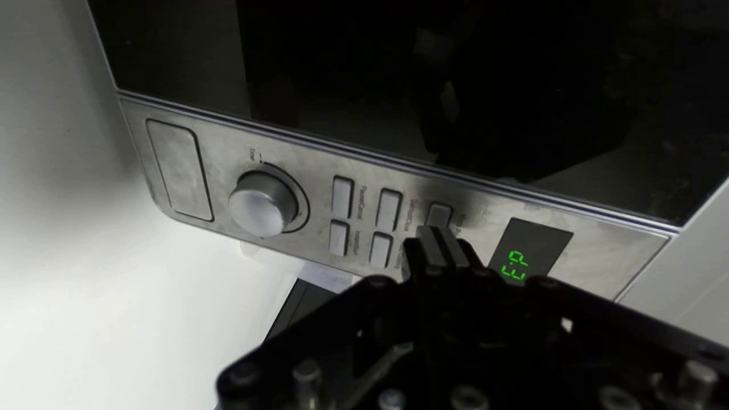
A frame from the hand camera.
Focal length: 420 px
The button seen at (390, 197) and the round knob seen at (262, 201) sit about 2.3 inches from each other.
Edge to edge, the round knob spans 1.1 inches.
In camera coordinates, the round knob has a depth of 7.4 inches.
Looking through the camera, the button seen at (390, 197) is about 7.0 inches away.
